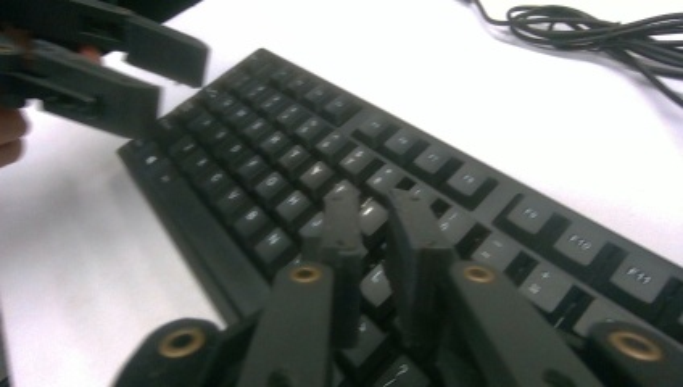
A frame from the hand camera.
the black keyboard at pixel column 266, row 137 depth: 19.8 centimeters
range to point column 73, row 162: 25.9 centimeters
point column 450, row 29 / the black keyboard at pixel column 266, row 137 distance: 16.2 centimeters
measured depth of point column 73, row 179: 24.7 centimeters
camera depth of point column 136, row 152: 22.2 centimeters
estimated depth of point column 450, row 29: 25.6 centimeters
